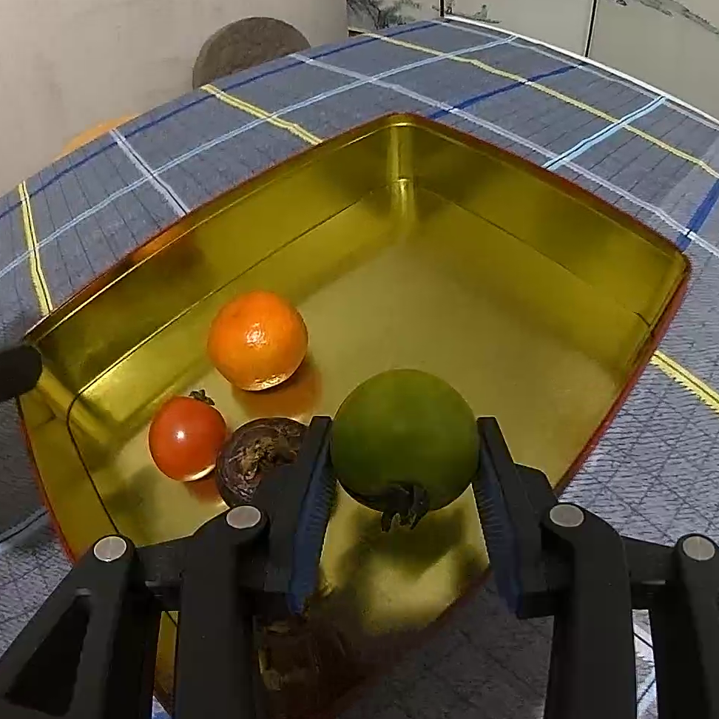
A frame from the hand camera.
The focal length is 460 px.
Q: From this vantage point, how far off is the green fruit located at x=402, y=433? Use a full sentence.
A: From the viewpoint of this photo, the green fruit located at x=402, y=433 is 102 mm away.
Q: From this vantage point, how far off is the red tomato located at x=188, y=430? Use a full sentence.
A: From the viewpoint of this photo, the red tomato located at x=188, y=430 is 141 mm away.
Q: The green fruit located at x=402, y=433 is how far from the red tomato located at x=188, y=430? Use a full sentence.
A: A straight line from the red tomato located at x=188, y=430 to the green fruit located at x=402, y=433 would be 84 mm long.
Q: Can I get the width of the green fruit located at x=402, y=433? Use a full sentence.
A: The real width of the green fruit located at x=402, y=433 is roughly 37 mm.
